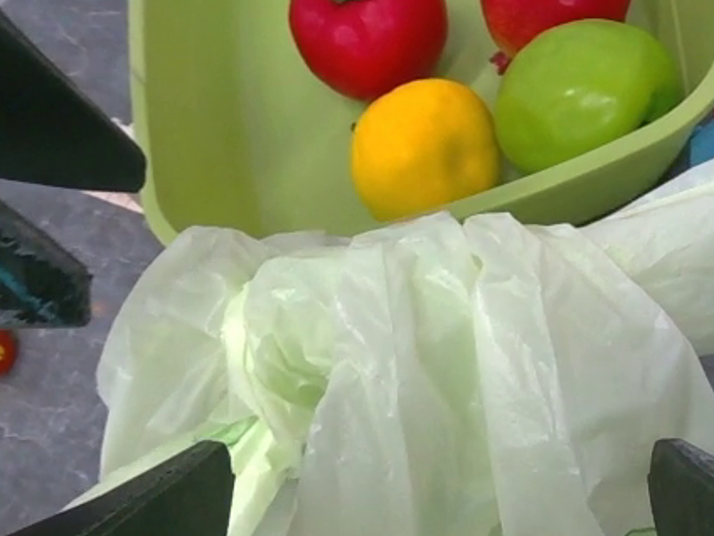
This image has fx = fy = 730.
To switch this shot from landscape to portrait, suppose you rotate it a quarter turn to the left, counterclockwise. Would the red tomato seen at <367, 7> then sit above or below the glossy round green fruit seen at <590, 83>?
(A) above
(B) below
B
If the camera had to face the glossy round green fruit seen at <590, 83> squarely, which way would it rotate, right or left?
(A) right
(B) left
A
